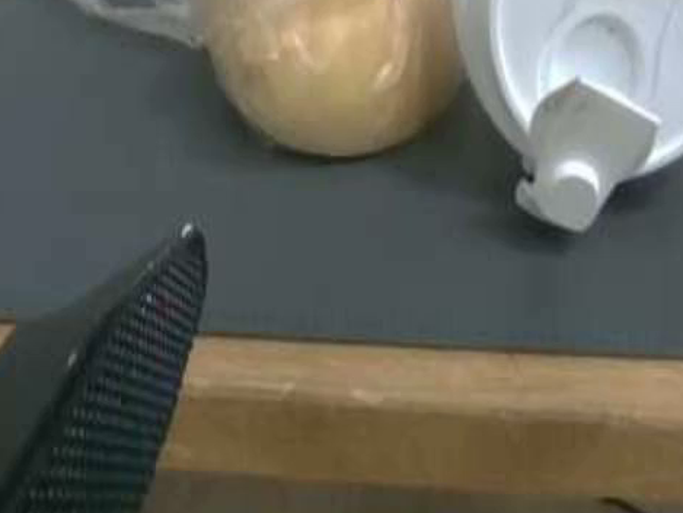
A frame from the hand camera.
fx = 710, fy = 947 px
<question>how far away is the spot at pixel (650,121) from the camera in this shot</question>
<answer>approximately 16.7 centimetres</answer>
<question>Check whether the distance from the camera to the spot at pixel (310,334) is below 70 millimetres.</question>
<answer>nope</answer>
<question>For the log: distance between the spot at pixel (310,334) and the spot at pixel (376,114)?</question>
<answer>approximately 5.7 centimetres</answer>
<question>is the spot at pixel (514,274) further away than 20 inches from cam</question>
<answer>nope</answer>
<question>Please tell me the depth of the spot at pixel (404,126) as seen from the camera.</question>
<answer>approximately 21.3 centimetres</answer>
